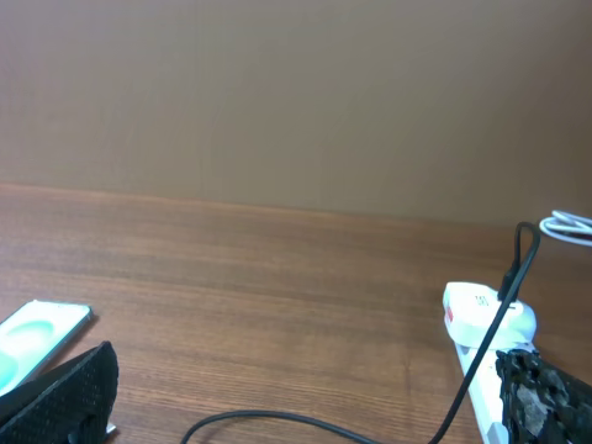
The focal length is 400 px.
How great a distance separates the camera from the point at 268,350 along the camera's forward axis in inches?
14.24

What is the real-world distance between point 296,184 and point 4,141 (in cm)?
48.6

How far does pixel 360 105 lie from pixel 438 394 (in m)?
0.399

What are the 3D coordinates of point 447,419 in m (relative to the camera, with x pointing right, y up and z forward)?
(0.113, -0.148, 0.293)

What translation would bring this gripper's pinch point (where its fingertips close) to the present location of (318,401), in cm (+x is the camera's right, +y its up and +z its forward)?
(1.5, -10.6, 21.8)

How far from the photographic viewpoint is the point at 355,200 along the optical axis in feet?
2.095

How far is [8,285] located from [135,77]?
333 mm

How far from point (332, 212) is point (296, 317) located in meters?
0.270

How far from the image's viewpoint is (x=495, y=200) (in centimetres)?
61.2

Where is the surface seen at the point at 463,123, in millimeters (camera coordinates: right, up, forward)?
(242, 142, 568)

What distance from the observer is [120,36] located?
1.883ft

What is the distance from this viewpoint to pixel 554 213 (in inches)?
23.92

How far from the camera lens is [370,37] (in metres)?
0.533

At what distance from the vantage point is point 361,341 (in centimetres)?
37.6

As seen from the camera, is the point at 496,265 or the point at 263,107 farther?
the point at 263,107

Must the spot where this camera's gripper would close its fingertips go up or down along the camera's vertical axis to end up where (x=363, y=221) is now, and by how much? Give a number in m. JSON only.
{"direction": "up", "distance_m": 0.035}

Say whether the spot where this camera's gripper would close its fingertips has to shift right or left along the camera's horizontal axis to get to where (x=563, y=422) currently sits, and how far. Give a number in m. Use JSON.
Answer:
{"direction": "right", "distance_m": 0.046}

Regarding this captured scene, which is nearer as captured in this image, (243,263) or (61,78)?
(243,263)

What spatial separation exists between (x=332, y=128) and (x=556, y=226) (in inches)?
14.79

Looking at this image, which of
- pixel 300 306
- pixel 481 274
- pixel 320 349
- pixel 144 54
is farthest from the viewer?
pixel 144 54

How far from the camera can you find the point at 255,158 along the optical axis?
2.062 feet

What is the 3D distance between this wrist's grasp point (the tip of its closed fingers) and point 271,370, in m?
0.263

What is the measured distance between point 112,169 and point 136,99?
12.9 cm

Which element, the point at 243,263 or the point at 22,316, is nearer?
the point at 22,316

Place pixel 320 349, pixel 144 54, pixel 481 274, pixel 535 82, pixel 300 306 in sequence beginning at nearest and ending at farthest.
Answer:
1. pixel 320 349
2. pixel 300 306
3. pixel 481 274
4. pixel 535 82
5. pixel 144 54

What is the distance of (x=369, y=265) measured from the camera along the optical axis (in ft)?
1.642

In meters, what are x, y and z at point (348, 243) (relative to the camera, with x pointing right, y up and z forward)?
(0.073, -0.030, 0.554)
